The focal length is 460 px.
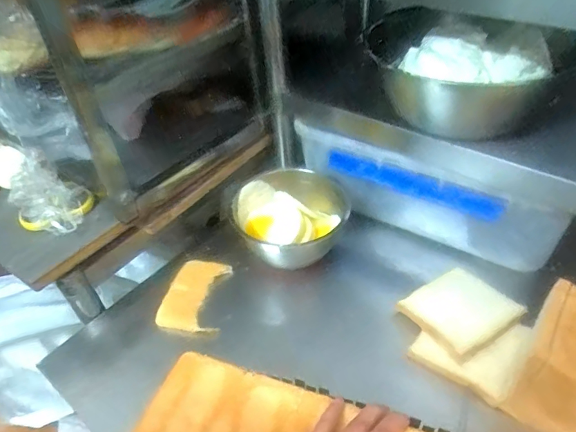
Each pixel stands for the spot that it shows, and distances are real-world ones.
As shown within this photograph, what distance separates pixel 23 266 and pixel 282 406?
38.8 centimetres

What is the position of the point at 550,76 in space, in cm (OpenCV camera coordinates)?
(29.9, -15.9, 52.5)

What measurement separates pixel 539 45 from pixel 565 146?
134 mm

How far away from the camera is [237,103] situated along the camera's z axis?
882 millimetres

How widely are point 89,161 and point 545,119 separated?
603 millimetres

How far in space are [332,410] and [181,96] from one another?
666mm

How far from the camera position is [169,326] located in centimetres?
63.2

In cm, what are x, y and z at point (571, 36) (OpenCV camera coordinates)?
(31.3, -19.9, 50.8)

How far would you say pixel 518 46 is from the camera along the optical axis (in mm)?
539

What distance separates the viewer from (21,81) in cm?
57.1

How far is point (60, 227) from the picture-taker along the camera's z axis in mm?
611

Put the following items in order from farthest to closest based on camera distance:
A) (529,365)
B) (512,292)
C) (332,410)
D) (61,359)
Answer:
(512,292)
(61,359)
(529,365)
(332,410)

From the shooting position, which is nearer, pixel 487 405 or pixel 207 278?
pixel 487 405

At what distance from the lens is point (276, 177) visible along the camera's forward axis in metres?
0.72

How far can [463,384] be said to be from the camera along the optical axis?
1.783ft

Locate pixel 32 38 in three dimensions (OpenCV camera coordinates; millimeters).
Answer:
(-362, -251, 652)

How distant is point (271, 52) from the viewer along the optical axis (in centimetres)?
71.2

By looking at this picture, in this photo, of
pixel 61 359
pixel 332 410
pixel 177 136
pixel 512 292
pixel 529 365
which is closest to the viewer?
pixel 332 410

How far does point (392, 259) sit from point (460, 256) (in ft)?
0.35

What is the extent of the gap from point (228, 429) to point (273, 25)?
547mm

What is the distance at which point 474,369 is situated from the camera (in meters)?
0.55

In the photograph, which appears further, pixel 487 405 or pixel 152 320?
pixel 152 320

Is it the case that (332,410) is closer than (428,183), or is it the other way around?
(332,410)
